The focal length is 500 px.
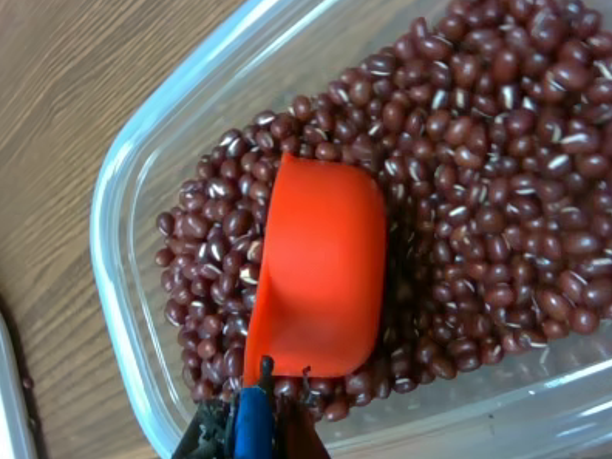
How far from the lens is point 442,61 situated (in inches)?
5.39

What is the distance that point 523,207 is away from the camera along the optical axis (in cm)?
11.8

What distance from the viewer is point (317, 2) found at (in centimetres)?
12.6

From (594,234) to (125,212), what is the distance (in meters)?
0.126

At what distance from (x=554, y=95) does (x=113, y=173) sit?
120 mm

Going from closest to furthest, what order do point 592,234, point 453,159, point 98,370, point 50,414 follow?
1. point 592,234
2. point 453,159
3. point 98,370
4. point 50,414

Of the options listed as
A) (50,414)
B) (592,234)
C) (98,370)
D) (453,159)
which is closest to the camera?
(592,234)

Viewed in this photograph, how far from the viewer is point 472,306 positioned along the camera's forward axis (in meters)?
0.130

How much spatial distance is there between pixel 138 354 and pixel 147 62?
170mm

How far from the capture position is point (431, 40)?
0.137 m

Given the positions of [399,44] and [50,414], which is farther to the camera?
[50,414]

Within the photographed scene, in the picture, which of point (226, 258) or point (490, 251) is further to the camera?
point (226, 258)

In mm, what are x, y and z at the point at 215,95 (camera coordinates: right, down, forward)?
(-26, -38, 142)

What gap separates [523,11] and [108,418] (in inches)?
10.13

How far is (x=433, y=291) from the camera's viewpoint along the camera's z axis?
13.3 cm

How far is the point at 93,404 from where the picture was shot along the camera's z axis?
0.873 ft

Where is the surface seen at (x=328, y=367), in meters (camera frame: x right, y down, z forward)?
(0.005, 0.035, 0.126)

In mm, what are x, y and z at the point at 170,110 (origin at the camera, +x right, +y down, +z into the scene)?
(-39, -34, 142)

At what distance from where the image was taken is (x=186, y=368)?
149 mm

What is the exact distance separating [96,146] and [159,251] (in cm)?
14.5

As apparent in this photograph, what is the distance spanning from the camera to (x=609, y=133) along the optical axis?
4.38 inches

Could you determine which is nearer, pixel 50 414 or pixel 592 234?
pixel 592 234

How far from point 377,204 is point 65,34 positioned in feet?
0.849
